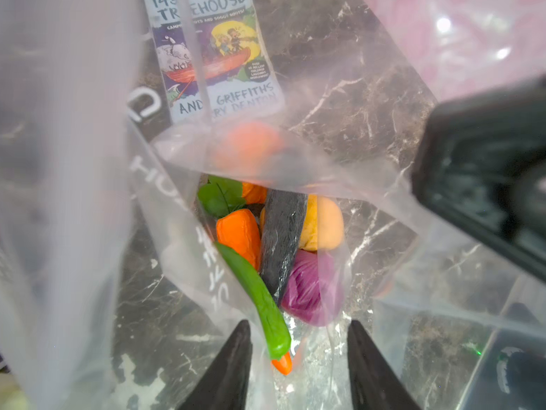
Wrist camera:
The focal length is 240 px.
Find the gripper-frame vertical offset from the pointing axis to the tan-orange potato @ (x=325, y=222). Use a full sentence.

The up/down move of the end effector in its own frame that lines it up with the tan-orange potato @ (x=325, y=222) is 0.045 m down.

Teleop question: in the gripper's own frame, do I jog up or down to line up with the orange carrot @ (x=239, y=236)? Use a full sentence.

For pointing at the orange carrot @ (x=239, y=236), the required vertical shift in the end effector's frame is down.

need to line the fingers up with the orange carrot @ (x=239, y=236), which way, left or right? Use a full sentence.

To line up with the orange carrot @ (x=239, y=236), the gripper must shift left.

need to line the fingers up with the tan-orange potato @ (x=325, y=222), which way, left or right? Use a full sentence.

To line up with the tan-orange potato @ (x=325, y=222), the gripper must shift right.

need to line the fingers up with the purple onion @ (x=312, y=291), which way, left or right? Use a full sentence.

To line up with the purple onion @ (x=312, y=291), the gripper must shift right.

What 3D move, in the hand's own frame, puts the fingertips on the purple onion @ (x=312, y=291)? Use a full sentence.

In the tool frame, the offset from the fingertips to the purple onion @ (x=312, y=291) is 0.016 m right, 0.081 m down and 0.097 m forward.

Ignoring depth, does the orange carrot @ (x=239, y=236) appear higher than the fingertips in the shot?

Yes.

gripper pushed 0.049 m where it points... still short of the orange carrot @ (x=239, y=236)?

Yes.

